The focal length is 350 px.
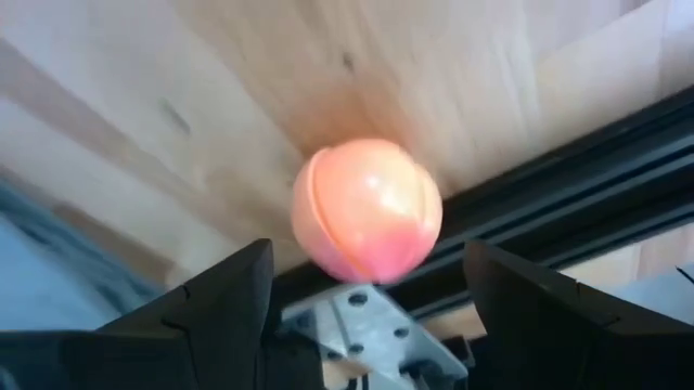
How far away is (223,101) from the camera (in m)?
0.117

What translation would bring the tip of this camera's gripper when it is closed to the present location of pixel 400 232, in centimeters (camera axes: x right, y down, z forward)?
(0.7, -0.6, 0.2)

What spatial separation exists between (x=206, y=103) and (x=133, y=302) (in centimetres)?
11.2

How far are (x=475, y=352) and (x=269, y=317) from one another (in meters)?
0.197

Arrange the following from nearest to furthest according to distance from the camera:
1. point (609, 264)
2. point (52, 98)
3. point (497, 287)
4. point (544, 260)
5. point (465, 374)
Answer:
1. point (497, 287)
2. point (52, 98)
3. point (544, 260)
4. point (609, 264)
5. point (465, 374)

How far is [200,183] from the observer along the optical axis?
140mm

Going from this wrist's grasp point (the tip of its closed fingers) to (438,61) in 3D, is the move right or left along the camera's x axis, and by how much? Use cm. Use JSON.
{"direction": "right", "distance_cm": 2.1}

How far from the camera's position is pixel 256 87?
11.6 centimetres

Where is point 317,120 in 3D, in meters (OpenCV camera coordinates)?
(-0.010, -0.026, 0.128)

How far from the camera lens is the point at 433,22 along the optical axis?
109mm

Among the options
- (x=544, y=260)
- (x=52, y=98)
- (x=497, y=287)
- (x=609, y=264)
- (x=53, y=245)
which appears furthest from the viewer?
(x=609, y=264)

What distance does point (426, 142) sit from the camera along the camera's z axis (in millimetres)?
141

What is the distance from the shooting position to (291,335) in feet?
0.610

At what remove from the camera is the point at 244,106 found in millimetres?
120

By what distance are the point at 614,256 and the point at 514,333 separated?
0.605ft

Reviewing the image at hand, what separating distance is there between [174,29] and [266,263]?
71 mm

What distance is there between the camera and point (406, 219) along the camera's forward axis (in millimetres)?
111

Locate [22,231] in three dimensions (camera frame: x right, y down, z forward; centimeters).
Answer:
(-11.7, 1.4, 12.7)

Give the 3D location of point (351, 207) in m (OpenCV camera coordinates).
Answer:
(0.002, 0.004, 0.108)

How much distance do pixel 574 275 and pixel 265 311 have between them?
0.705ft

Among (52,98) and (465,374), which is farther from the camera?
(465,374)

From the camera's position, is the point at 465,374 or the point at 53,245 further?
the point at 465,374

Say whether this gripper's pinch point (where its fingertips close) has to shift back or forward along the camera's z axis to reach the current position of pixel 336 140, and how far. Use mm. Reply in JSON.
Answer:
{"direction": "forward", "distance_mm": 25}

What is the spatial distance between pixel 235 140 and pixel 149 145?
0.030 metres

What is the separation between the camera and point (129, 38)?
0.328 feet

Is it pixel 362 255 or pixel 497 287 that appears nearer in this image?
pixel 497 287

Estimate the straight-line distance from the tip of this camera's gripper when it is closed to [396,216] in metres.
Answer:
0.013
